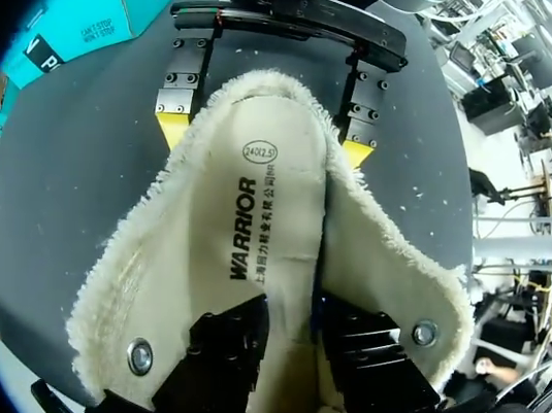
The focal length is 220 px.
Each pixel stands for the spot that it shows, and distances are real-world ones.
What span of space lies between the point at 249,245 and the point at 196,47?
0.348 ft

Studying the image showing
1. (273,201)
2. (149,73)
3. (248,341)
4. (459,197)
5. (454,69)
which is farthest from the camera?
(454,69)

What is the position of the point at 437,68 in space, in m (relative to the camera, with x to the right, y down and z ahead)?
(0.230, -0.215, 0.207)

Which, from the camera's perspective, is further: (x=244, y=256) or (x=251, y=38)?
(x=251, y=38)

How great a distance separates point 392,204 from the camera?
15.0 centimetres

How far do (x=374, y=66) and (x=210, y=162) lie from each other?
0.101 metres

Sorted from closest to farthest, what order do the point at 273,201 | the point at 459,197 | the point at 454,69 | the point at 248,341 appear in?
1. the point at 248,341
2. the point at 273,201
3. the point at 459,197
4. the point at 454,69

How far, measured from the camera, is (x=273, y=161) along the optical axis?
0.329 ft

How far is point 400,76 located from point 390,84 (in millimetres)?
30

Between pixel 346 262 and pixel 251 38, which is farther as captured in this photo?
pixel 251 38

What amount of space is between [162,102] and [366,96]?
0.107m

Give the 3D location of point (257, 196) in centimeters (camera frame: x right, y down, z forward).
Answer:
(-0.9, -0.5, 10.1)

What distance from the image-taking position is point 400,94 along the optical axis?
173 mm

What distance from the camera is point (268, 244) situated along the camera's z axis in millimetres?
101

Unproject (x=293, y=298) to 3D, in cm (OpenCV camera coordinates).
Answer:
(0.8, 4.5, 10.0)

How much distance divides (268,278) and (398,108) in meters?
0.188

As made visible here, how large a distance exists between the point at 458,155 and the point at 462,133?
70.79 inches

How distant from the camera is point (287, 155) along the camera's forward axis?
9.9cm

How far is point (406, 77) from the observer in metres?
0.181

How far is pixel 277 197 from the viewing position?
0.100 m

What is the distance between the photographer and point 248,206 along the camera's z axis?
101 mm

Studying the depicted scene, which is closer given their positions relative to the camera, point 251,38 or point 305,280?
point 305,280

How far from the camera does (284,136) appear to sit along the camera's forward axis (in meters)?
0.099
